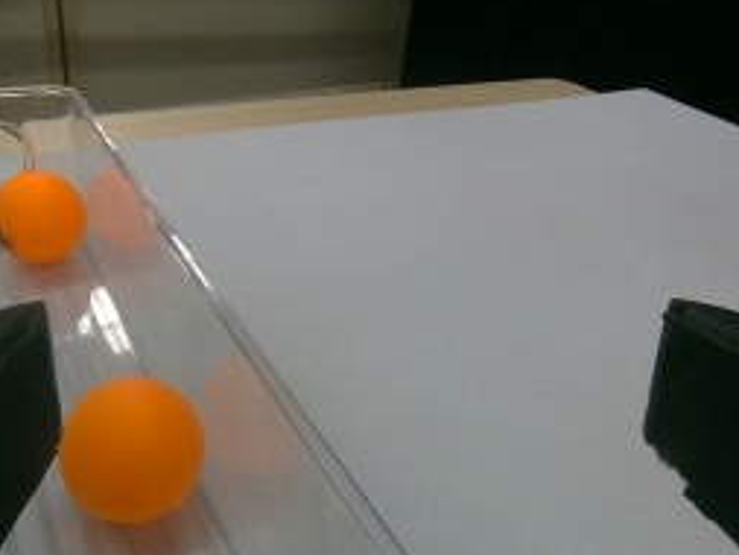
1. point (162, 538) or point (138, 319) nearer to camera
Use a full sentence.
Comparing point (162, 538) and point (138, 319), the smaller distance from the camera belongs to point (162, 538).
2. What depth does the camera see point (287, 398) at? No need to be exact. Use a full sentence.
The camera sees point (287, 398) at a depth of 14 centimeters.
3. How much is the distance from point (287, 398) to point (162, 538)? No need to be exact. Use a full sentence.
The estimated distance from point (162, 538) to point (287, 398) is 8 centimeters.
4. depth from camera for point (10, 205)
No need to be exact. Use a full sentence.
From the viewpoint of this photo, point (10, 205) is 25 centimeters away.
